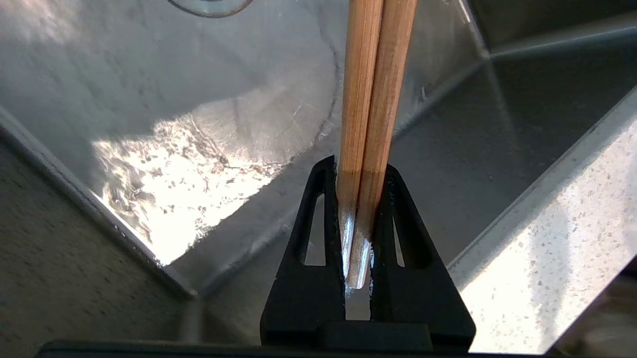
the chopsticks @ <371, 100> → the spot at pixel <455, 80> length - 14.5 in.
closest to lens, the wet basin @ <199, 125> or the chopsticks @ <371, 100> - The chopsticks.
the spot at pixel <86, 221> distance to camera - 11.8 in.
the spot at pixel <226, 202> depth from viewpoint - 13.8 in.
